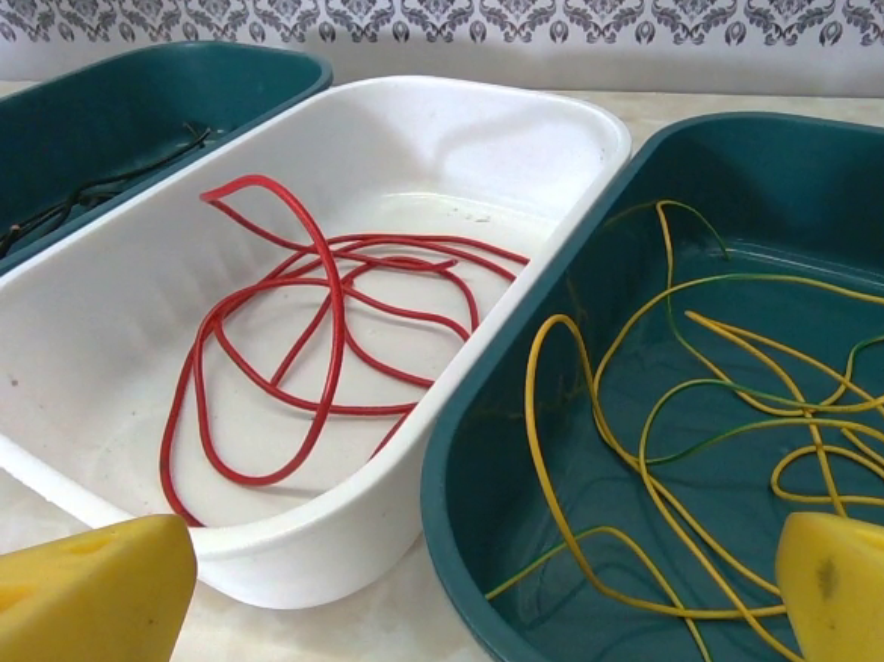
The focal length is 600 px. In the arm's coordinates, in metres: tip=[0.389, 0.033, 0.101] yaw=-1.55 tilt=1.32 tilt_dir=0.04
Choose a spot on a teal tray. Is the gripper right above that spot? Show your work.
Teal tray: at (834, 201)
Spot straight below the gripper: (496, 611)
Error right in the image ≈ 0.146 m
Error up in the image ≈ 0.174 m
Image right, in the arm's axes = (cos(yaw), sin(yaw)) = (cos(-1.55), sin(-1.55)) = (0.021, -1.000)
Image up, in the arm's axes = (-sin(yaw), cos(yaw)) = (1.000, 0.021)
Move = error right · image right + error up · image up = 0.146 · (0.021, -1.000) + 0.174 · (1.000, 0.021) = (0.177, -0.142) m
Target = tip + move = (0.389, 0.033) + (0.177, -0.142) = (0.566, -0.109) m
Distance to move = √(0.177² + (-0.142)²) = 0.227 m
Lined up (within 0.02 m)? 0.227 ≥ 0.02, so no
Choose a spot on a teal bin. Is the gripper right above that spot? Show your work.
Teal bin: at (95, 133)
Spot straight below the gripper: (496, 611)
Error right in the image ≈ -0.240 m
Error up in the image ≈ 0.299 m
Image right, in the arm's axes = (cos(yaw), sin(yaw)) = (cos(-1.55), sin(-1.55)) = (0.021, -1.000)
Image up, in the arm's axes = (-sin(yaw), cos(yaw)) = (1.000, 0.021)
Move = error right · image right + error up · image up = -0.240 · (0.021, -1.000) + 0.299 · (1.000, 0.021) = (0.294, 0.246) m
Target = tip + move = (0.389, 0.033) + (0.294, 0.246) = (0.683, 0.279) m
Distance to move = √(0.294² + 0.246²) = 0.383 m
Lined up (within 0.02 m)? 0.383 ≥ 0.02, so no
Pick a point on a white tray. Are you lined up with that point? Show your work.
White tray: at (502, 167)
Spot straight below the gripper: (496, 611)
Error right in the image ≈ 0.006 m
Error up in the image ≈ 0.239 m
Image right, in the arm's axes = (cos(yaw), sin(yaw)) = (cos(-1.55), sin(-1.55)) = (0.021, -1.000)
Image up, in the arm's axes = (-sin(yaw), cos(yaw)) = (1.000, 0.021)
Move = error right · image right + error up · image up = 0.006 · (0.021, -1.000) + 0.239 · (1.000, 0.021) = (0.239, -0.001) m
Target = tip + move = (0.389, 0.033) + (0.239, -0.001) = (0.628, 0.032) m
Distance to move = √(0.239² + (-0.001)²) = 0.239 m
Lined up (within 0.02 m)? 0.239 ≥ 0.02, so no
